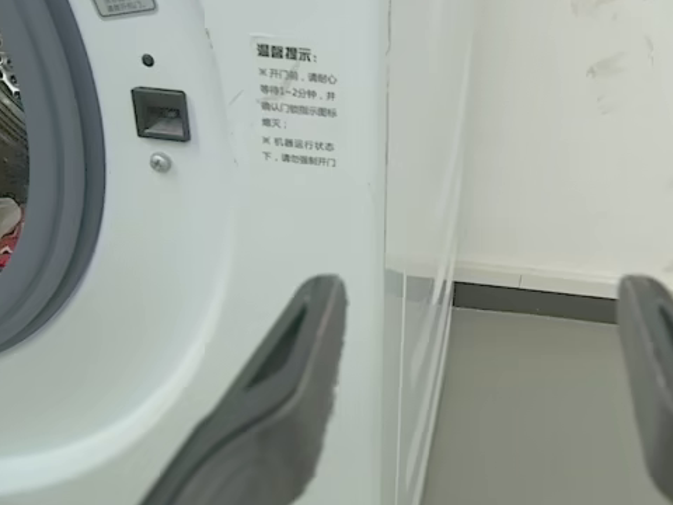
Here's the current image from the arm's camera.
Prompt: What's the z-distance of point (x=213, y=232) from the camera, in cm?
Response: 33.2 centimeters

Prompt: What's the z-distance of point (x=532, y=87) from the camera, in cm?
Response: 84.9 centimeters

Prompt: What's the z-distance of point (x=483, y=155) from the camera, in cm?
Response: 90.5 centimeters

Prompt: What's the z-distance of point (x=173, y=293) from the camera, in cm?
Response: 36.2 centimeters

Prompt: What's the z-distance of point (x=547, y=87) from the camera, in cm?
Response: 84.3 centimeters

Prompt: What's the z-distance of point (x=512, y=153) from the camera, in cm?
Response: 89.9 centimeters

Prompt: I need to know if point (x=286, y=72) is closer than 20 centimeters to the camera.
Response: no

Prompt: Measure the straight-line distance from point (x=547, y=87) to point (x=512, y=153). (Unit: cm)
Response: 10.0 centimeters

